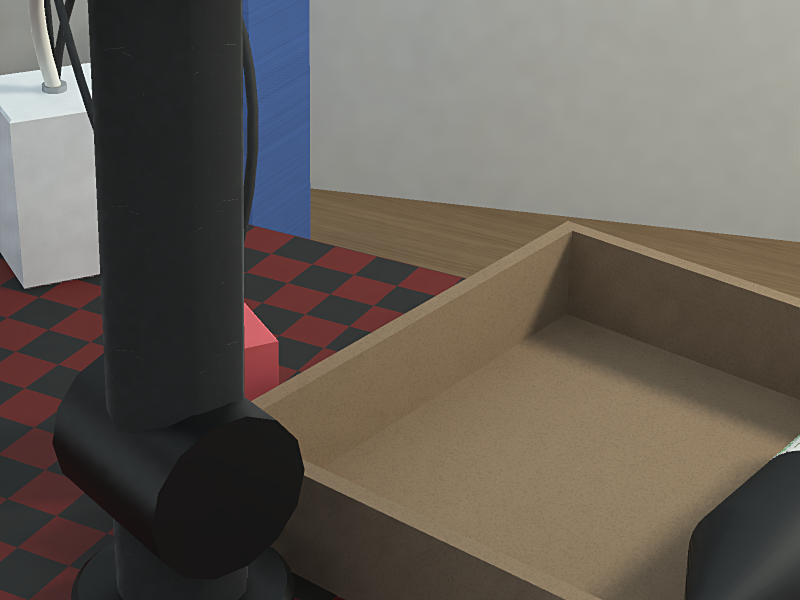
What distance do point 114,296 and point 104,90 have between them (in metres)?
0.11

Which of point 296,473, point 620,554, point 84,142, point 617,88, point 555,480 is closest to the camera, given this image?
point 296,473

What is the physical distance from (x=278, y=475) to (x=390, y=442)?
0.864 ft

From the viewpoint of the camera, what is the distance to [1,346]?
4.373ft

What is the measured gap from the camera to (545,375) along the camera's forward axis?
1304 millimetres

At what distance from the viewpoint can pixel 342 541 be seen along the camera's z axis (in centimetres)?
104.8

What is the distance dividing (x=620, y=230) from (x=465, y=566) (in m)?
2.63

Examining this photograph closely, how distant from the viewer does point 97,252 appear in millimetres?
1429

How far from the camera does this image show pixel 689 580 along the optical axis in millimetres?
990

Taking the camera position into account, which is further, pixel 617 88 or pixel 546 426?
pixel 617 88

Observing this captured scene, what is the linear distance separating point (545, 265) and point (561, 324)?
0.06 m

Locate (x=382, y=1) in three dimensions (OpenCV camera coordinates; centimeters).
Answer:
(-3.5, -58.9, 350.2)

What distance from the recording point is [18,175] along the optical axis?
136.9 cm

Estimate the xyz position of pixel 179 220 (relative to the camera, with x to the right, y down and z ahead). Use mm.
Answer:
(-109, -39, 878)

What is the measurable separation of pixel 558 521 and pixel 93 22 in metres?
0.47

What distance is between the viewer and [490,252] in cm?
346.8

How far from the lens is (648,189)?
3558 millimetres

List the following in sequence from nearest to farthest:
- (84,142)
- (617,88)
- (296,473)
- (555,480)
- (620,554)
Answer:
(296,473)
(620,554)
(555,480)
(84,142)
(617,88)

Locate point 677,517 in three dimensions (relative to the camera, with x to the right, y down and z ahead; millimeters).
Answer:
(179, 140, 1144)

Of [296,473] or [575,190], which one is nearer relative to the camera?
[296,473]

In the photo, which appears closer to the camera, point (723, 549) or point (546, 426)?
point (723, 549)

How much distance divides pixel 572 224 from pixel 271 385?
323 mm

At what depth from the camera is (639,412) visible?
1260mm
